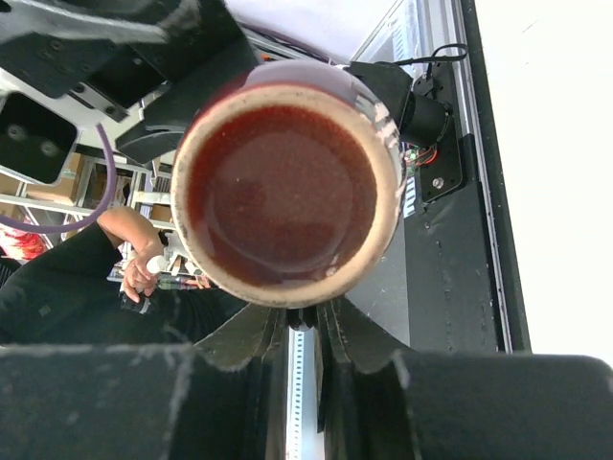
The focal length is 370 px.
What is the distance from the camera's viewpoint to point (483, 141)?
43.3 cm

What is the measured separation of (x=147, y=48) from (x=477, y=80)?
401mm

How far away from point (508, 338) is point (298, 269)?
1.152 feet

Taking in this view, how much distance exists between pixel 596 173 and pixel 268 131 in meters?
0.338

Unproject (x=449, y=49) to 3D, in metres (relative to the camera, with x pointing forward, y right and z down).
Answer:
(0.504, 0.193, -0.253)

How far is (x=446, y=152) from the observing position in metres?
0.471

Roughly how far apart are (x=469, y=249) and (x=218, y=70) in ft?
1.098

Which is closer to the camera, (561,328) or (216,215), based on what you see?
(216,215)

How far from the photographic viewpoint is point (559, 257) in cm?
32.4

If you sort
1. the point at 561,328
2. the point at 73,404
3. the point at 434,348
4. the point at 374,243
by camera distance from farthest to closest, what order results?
the point at 434,348
the point at 561,328
the point at 374,243
the point at 73,404

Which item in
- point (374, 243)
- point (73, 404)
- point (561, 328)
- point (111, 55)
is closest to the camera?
point (73, 404)

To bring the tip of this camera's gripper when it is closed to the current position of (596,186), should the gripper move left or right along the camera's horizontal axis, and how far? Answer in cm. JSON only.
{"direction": "right", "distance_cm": 24.1}

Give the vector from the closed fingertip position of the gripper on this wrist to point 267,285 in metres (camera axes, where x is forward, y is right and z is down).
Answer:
(-0.063, -0.008, -0.006)

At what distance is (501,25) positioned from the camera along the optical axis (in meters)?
0.429

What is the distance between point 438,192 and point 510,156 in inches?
3.96

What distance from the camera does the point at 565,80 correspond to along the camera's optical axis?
13.63 inches

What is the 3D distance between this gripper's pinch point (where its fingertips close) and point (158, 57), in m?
0.145

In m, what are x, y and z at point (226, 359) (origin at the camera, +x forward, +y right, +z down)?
(0.066, -0.014, 0.022)

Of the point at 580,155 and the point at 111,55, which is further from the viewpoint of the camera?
the point at 580,155

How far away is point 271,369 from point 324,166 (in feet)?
0.145

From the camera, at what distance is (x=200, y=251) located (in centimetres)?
8.2

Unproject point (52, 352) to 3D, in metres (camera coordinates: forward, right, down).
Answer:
(0.034, -0.023, 0.011)

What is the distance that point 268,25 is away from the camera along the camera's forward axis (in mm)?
719

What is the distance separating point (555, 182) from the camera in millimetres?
339

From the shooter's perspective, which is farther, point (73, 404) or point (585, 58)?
point (585, 58)

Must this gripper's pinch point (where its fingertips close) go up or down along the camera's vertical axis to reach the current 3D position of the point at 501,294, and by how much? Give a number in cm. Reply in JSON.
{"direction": "down", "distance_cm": 4.3}

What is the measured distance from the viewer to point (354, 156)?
0.256 ft
